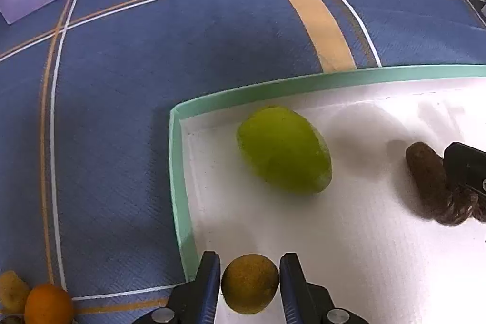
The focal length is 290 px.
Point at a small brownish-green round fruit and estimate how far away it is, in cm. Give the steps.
Position in the image: (250, 289)
Edge pixels: (224, 271), (274, 296)
Size in pixels = √((274 − 224)² + (296 − 271)²) = 56 px
True size ≈ 2.3 cm
Depth = focal length × true size / size in pixels = 290 × 2.3 / 56 = 11.9 cm
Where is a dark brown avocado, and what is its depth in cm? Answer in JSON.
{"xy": [430, 184], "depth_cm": 14.0}
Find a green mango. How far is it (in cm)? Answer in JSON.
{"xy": [283, 149], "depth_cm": 13.5}
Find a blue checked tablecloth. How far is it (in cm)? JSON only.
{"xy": [109, 115], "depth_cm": 17.6}
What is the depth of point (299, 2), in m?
0.199
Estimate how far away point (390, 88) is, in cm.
17.1
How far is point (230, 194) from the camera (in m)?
0.161
